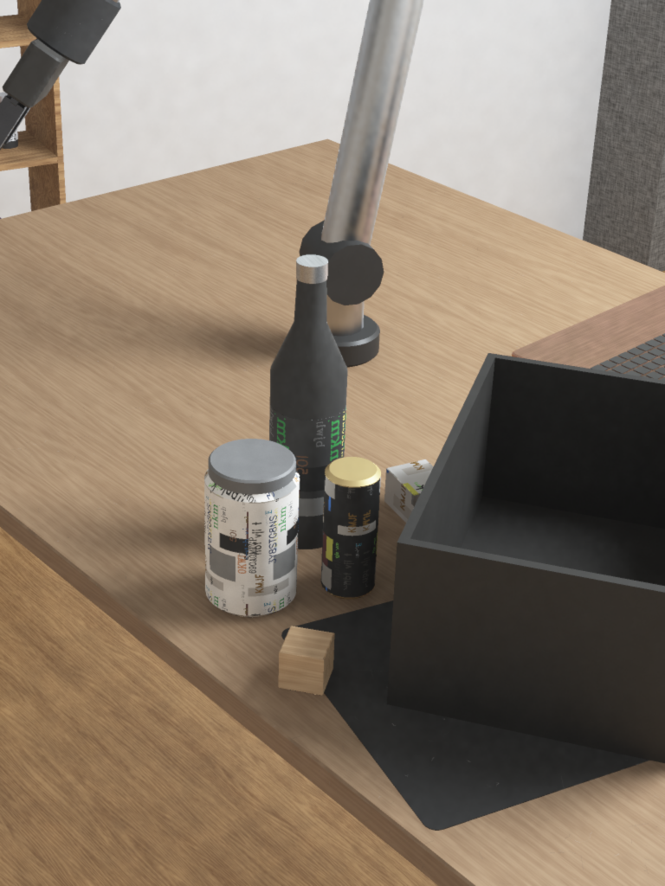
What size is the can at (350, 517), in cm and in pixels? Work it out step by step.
Real size ≈ 14.0 cm
Endpoints: (346, 599), (353, 457)
Size in pixels = √((353 - 346)² + (599 - 457)²) = 142 px
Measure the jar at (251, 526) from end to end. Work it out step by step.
Real size ≈ 16.8 cm
Endpoints: (251, 439), (251, 616)
Size in pixels = 616 - 439 = 177 px
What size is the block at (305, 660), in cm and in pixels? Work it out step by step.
Real size ≈ 5.5 cm
Endpoints: (301, 690), (311, 629)
Size in pixels = √((311 - 301)² + (690 - 629)²) = 62 px
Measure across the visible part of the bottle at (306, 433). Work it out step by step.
Real size ≈ 30.6 cm
Endpoints: (304, 549), (311, 255)
Size in pixels = √((311 - 304)² + (549 - 255)²) = 294 px
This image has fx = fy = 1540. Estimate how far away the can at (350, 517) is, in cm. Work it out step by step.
Distance from the camera = focal length · real size / size in pixels = 1540 · 14.0 / 142 = 151.8 cm
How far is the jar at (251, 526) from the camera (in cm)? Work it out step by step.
Distance from the camera = focal length · real size / size in pixels = 1540 · 16.8 / 177 = 146.2 cm
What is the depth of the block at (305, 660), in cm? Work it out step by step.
Distance from the camera = focal length · real size / size in pixels = 1540 · 5.5 / 62 = 136.6 cm
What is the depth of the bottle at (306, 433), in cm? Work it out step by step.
Distance from the camera = focal length · real size / size in pixels = 1540 · 30.6 / 294 = 160.3 cm
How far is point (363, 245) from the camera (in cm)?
186.5
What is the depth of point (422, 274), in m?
2.201
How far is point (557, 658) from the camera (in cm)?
128.1
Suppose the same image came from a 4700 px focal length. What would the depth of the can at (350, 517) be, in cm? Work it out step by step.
Distance from the camera = focal length · real size / size in pixels = 4700 · 14.0 / 142 = 463.4 cm
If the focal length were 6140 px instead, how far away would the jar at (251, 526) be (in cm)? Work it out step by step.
Distance from the camera = focal length · real size / size in pixels = 6140 · 16.8 / 177 = 582.8 cm
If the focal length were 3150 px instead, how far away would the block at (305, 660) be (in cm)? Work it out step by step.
Distance from the camera = focal length · real size / size in pixels = 3150 · 5.5 / 62 = 279.4 cm
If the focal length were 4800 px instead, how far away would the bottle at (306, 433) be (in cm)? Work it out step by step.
Distance from the camera = focal length · real size / size in pixels = 4800 · 30.6 / 294 = 499.6 cm
